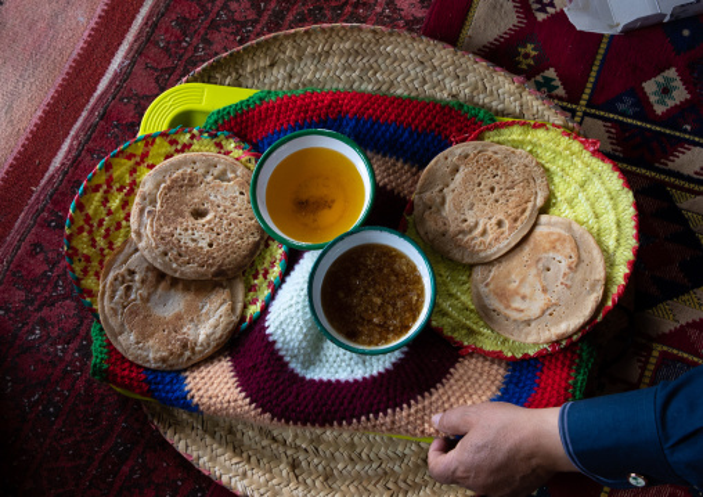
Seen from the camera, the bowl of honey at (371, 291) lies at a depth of 80.5 centimeters.
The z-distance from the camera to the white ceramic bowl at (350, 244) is 80.3 centimeters.
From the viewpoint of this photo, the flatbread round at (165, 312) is 86.3 centimeters away.
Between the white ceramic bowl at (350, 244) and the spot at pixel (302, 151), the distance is 11.3 centimeters.
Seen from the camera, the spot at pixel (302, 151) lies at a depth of 83.6 centimeters.
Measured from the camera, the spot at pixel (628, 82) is 102.1 centimeters away.
